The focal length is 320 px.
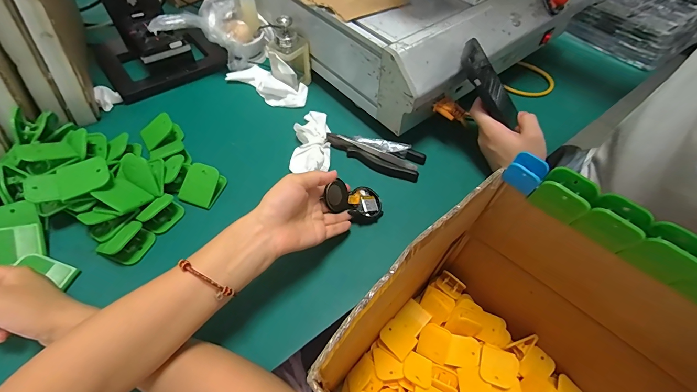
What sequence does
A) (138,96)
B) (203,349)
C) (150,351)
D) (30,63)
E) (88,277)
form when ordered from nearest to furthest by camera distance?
(150,351) → (203,349) → (88,277) → (30,63) → (138,96)

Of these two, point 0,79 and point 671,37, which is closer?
point 0,79

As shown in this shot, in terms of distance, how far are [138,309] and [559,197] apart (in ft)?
1.275

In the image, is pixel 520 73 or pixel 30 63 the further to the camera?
pixel 520 73

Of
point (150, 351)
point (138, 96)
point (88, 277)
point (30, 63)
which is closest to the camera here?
point (150, 351)

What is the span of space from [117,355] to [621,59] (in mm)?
901

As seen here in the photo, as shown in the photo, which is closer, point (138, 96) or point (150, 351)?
point (150, 351)

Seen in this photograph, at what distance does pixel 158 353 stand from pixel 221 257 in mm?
87

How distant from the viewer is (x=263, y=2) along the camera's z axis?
0.614 meters

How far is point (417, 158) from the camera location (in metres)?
0.489

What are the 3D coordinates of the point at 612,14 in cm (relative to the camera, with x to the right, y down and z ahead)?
(52.5, -36.1, 64.3)

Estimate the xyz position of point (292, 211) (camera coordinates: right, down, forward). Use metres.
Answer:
(-0.055, 0.016, 0.319)

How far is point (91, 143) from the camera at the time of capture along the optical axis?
1.503 feet

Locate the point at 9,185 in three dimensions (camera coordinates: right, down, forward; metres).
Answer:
(-0.426, -0.014, 0.408)

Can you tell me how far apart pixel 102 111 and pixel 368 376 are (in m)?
0.612

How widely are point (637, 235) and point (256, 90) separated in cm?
56.7

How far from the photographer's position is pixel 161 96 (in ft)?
1.900

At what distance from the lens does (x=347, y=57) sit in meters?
0.586

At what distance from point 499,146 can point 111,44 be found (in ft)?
2.377

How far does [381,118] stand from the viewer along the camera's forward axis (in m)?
0.489

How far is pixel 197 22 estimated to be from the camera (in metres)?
0.532

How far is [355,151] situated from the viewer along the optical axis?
49.1cm

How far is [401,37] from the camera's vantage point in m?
0.426
